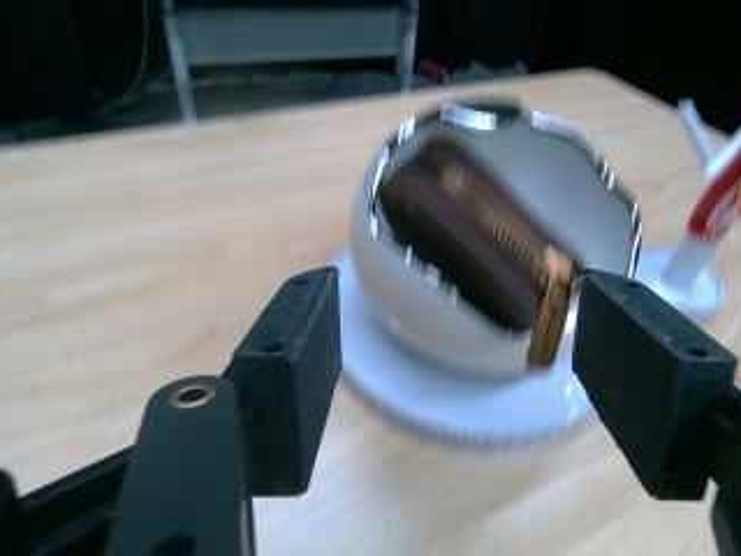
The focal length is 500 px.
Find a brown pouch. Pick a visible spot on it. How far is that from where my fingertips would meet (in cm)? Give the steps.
Where the fingertips would meet: pixel (453, 311), depth ~ 11.4 cm
Brown pouch: pixel (455, 216), depth ~ 17.8 cm
Ahead = object depth - fingertip depth = 17.8 - 11.4 = 6.4 cm
Right of the fingertips ~ 0.6 cm
Down from the fingertips ~ -2.9 cm
Distance = sqrt(ahead**2 + right**2 + down**2) = sqrt(6.4**2 + 0.6**2 + (-2.9)**2) = 7.1 cm
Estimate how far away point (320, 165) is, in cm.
40.5
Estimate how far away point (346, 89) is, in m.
2.059
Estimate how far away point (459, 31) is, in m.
2.220
